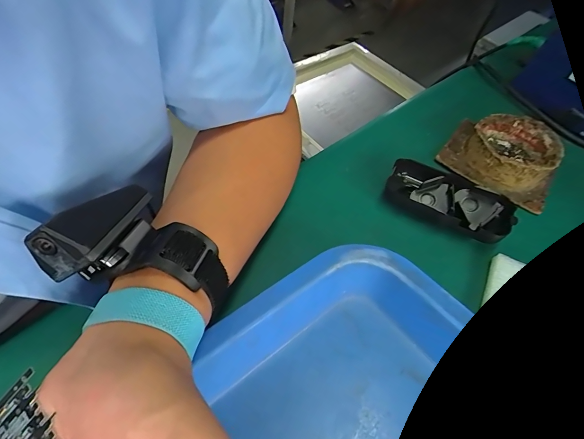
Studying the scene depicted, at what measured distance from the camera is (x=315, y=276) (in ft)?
0.760

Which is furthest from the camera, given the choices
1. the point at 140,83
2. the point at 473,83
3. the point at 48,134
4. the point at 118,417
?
the point at 473,83

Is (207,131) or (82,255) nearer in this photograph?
(82,255)

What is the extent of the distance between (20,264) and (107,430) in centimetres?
11.1

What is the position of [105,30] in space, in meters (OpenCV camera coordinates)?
(-0.091, -0.092, 0.164)

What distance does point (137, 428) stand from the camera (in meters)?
0.119

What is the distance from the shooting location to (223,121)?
0.260 meters

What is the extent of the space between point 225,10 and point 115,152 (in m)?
0.120

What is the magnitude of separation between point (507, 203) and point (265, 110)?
22.7 cm

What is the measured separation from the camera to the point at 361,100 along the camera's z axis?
80.3 cm

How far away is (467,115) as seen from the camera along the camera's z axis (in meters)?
0.422

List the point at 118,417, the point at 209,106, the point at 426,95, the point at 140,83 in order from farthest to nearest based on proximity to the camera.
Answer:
1. the point at 426,95
2. the point at 209,106
3. the point at 140,83
4. the point at 118,417

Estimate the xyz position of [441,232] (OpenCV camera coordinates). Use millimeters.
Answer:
(135, 11, 301)

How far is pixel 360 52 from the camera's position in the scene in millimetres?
933

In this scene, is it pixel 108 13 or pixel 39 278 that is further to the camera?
pixel 39 278

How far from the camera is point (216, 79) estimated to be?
22.6 centimetres

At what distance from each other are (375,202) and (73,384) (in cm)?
26.2

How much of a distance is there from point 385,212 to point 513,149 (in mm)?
189

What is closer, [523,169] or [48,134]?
[48,134]

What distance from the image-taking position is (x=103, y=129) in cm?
20.7

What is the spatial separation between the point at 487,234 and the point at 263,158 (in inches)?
7.77

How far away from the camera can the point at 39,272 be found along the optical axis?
18.8 cm

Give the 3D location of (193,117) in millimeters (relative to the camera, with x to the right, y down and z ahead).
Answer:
(-74, -77, 254)
